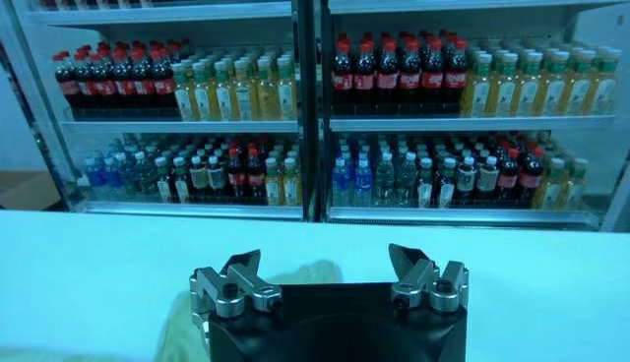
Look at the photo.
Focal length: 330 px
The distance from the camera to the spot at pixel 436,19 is 106 cm.
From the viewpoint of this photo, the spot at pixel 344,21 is 109 cm away.
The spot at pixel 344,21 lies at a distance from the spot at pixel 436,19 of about 30 cm.
